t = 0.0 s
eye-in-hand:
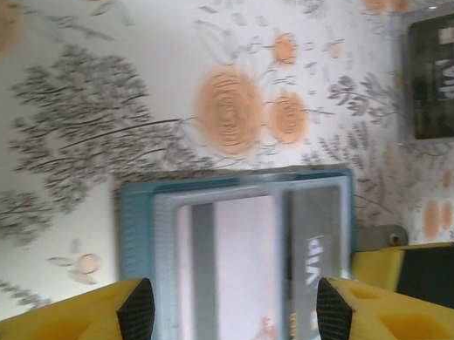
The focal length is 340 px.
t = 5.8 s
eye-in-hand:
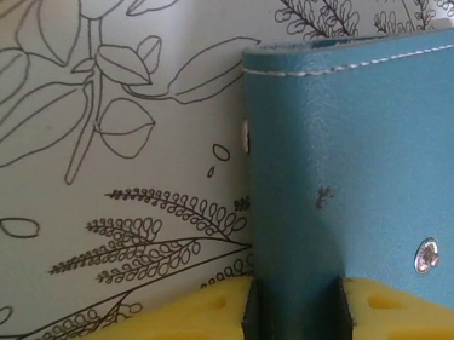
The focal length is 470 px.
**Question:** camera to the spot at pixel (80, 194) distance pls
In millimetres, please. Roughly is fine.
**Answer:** 76mm.

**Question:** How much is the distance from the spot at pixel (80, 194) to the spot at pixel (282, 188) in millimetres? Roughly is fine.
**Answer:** 31mm.

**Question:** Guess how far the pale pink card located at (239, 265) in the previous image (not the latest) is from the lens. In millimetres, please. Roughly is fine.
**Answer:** 155mm.

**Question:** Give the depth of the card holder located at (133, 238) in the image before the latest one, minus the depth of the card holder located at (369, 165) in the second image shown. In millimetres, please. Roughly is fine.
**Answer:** 49mm.

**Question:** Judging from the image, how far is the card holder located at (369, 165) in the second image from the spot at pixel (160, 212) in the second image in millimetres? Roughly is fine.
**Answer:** 39mm.

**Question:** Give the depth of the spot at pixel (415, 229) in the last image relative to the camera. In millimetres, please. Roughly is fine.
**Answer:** 101mm.

